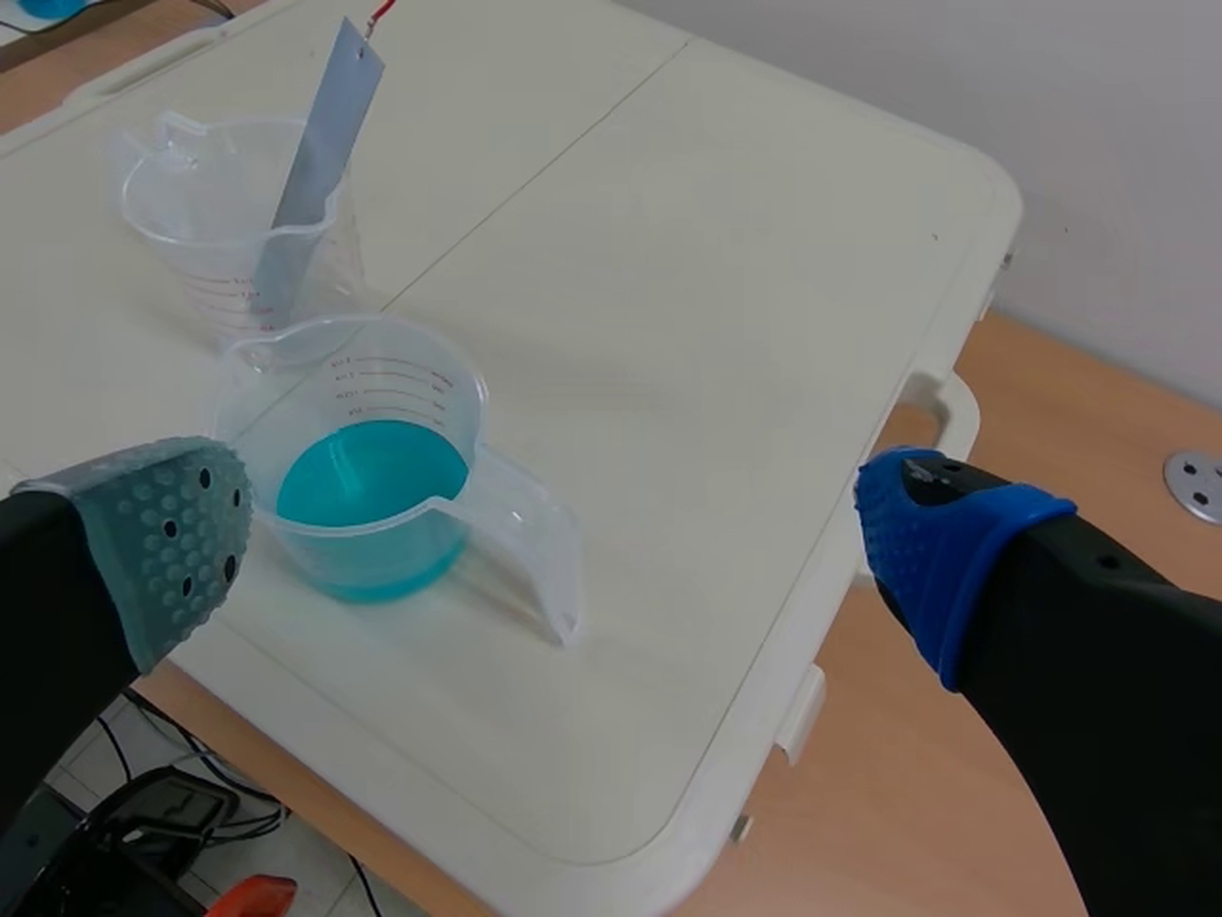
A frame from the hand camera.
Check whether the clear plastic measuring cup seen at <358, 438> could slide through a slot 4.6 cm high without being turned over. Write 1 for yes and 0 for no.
0
